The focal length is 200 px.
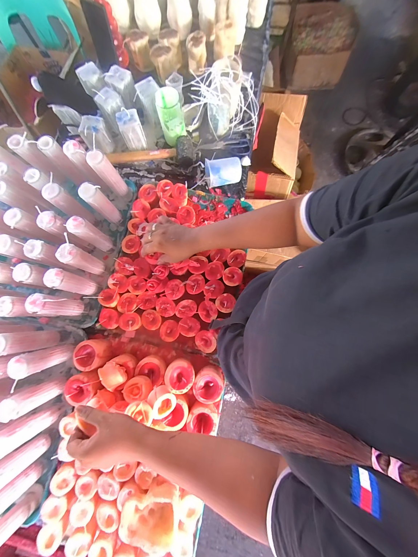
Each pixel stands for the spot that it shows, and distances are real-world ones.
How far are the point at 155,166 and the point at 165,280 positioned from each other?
0.380m

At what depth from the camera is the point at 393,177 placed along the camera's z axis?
0.193m

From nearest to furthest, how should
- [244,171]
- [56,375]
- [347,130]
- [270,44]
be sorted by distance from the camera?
[56,375] < [244,171] < [270,44] < [347,130]

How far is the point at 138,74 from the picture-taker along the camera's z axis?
708 mm

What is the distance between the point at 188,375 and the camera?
1.520ft

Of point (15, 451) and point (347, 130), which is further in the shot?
point (347, 130)

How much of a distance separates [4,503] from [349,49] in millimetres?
2325

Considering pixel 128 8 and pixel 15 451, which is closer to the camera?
pixel 15 451

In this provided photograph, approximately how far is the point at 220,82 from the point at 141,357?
757 mm

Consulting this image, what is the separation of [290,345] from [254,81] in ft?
2.865

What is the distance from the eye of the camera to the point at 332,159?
1457 millimetres

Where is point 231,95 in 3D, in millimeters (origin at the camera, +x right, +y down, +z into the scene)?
(63, -512, 570)

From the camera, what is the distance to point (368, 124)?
141.6 cm

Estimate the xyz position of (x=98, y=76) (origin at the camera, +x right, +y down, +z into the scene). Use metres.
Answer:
(-0.312, -0.571, 0.576)

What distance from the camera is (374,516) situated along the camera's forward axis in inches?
5.12

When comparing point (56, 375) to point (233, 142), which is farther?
point (233, 142)

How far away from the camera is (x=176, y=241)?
0.415m

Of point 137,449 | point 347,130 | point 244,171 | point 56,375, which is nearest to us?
point 137,449

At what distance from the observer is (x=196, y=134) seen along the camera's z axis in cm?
64.6

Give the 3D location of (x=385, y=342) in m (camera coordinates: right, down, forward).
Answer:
(0.133, 0.048, 0.155)

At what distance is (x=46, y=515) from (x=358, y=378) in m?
0.669

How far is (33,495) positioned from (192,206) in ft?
2.716

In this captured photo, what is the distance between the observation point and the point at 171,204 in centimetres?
56.1
